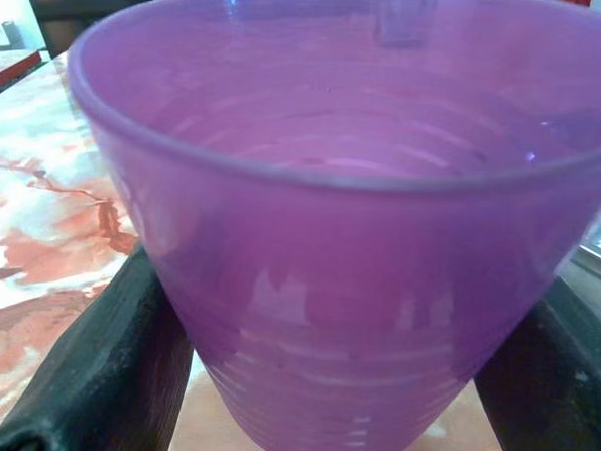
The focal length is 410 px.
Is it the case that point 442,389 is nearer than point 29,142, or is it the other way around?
point 442,389

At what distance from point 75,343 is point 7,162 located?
34.4 centimetres

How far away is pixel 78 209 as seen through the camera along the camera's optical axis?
263mm

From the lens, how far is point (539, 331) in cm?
6.3

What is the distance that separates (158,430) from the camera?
0.067 metres

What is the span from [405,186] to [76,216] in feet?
0.869

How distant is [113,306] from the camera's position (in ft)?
0.203

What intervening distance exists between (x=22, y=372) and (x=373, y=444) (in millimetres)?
160

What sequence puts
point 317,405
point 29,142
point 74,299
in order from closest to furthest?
point 317,405 → point 74,299 → point 29,142

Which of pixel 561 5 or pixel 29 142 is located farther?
pixel 29 142

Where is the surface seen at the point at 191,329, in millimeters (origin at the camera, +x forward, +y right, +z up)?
(68, -18, -17)

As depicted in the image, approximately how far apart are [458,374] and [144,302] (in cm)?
5.2

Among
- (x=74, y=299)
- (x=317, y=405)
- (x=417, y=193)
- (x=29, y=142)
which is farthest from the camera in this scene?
(x=29, y=142)

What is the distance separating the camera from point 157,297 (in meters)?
0.065

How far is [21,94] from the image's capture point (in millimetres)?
491

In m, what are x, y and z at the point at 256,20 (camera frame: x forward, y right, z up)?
(0.079, -0.009, 0.040)

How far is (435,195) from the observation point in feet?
0.134

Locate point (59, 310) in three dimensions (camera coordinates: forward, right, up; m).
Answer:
(0.194, -0.116, -0.041)

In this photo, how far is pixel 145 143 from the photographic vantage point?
44 millimetres

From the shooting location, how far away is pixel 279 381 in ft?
0.202
